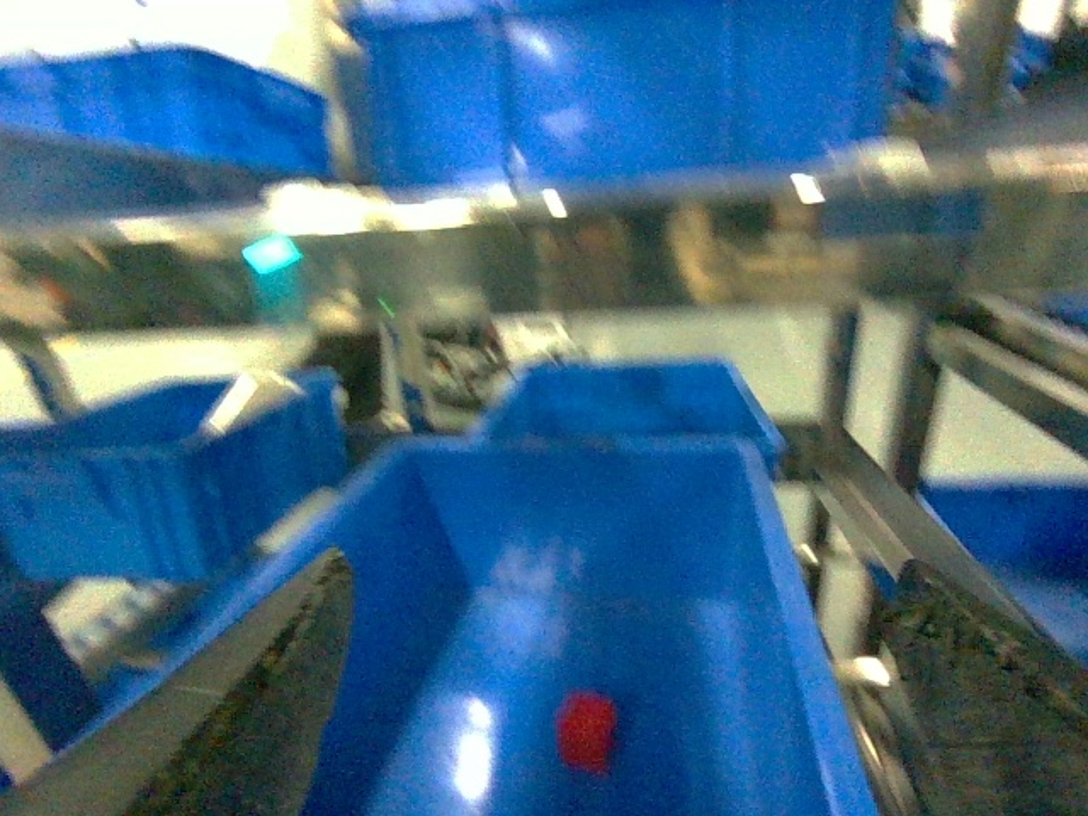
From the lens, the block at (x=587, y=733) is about 49 cm away.
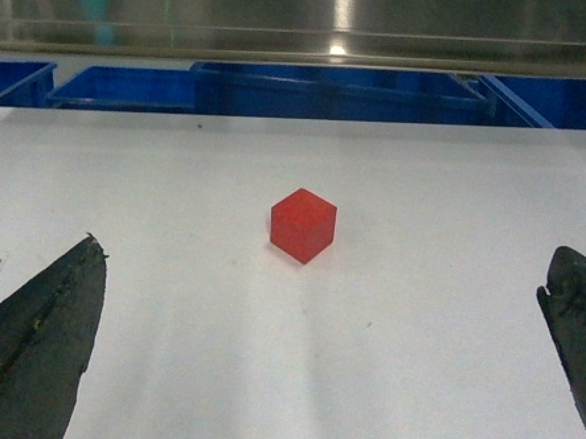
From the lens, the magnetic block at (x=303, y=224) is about 38 cm away.
